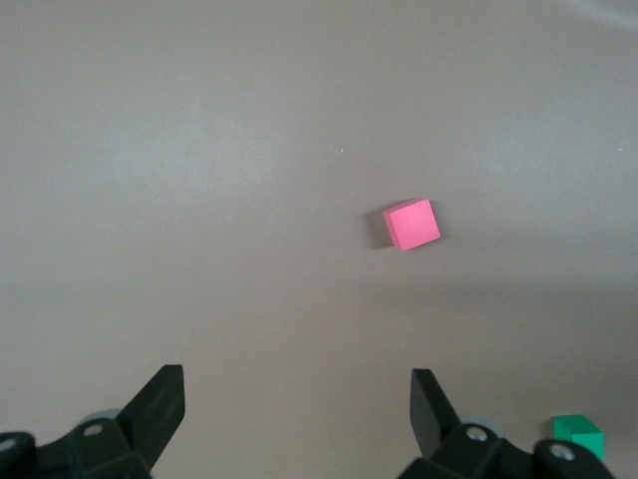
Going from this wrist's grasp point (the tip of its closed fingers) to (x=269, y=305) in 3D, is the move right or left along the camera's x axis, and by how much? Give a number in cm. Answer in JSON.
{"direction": "left", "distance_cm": 7.5}

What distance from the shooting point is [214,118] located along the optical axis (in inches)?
23.24

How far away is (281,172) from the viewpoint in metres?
0.601

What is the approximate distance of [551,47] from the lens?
1.898 ft

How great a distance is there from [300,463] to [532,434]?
40.2 cm

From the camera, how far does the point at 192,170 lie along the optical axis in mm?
600

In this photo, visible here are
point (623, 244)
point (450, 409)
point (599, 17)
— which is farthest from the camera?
point (623, 244)

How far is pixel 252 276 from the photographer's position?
0.622 meters

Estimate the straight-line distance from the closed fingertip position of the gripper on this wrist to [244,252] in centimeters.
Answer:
46.9

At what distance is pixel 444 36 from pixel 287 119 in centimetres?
26.6

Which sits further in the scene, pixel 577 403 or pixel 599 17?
pixel 577 403

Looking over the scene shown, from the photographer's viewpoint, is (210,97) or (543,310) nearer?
(210,97)

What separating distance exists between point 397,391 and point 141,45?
2.230ft

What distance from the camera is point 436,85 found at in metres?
0.585

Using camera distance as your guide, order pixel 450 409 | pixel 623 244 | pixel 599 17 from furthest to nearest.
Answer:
pixel 623 244, pixel 599 17, pixel 450 409

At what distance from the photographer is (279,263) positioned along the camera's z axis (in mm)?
619

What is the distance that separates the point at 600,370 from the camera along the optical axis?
2.108ft

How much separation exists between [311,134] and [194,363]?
419 mm

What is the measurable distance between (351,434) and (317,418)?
0.065m

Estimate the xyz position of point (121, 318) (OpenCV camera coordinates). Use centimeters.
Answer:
(-33.0, 12.3, 63.0)

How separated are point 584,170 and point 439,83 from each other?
0.268m

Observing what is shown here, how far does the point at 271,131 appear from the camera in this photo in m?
0.593

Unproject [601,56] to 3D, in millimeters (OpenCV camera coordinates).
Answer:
(423, -283, 580)

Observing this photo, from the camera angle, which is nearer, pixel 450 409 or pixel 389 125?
pixel 450 409

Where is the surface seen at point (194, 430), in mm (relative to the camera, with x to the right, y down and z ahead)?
(-217, 319, 655)

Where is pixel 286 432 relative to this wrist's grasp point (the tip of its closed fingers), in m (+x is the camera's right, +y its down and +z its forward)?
(-0.050, 0.259, 0.491)

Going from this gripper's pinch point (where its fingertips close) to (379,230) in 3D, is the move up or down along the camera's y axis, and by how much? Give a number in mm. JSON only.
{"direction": "up", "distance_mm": 84}
